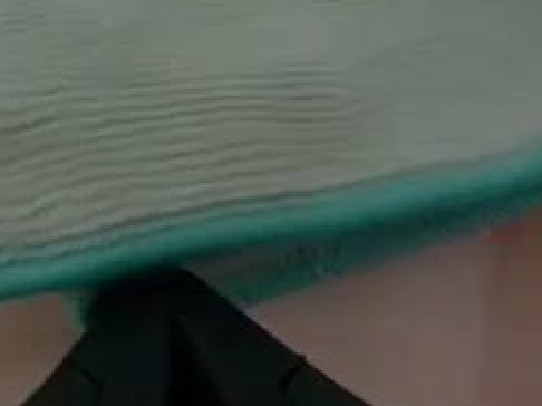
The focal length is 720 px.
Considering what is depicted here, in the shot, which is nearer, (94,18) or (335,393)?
(335,393)

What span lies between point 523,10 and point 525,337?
57mm

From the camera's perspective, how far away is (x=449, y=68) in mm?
129

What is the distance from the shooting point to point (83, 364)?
7.1 cm

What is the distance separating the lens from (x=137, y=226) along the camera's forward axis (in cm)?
9.9

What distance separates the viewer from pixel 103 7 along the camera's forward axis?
0.12 metres

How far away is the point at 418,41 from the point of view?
130mm

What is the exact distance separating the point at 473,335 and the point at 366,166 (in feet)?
0.11

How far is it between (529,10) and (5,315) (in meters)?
0.10

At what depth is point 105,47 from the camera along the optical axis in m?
0.11

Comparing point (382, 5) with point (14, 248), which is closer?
point (14, 248)

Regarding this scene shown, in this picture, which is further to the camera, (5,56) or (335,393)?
(5,56)

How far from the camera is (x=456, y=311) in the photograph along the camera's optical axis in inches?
4.90

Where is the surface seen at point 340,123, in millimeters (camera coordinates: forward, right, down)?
(118, 10, -12)

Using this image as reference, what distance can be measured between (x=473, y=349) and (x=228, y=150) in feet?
0.16

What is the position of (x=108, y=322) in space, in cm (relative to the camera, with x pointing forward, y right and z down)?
(8.3, -1.9, 1.4)

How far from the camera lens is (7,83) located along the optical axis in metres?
0.10

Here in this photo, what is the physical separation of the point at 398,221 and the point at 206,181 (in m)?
0.03

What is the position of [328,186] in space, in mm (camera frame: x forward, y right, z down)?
(112, 8, -3)

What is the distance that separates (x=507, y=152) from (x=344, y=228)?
0.100 feet

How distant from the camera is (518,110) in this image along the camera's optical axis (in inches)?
5.07
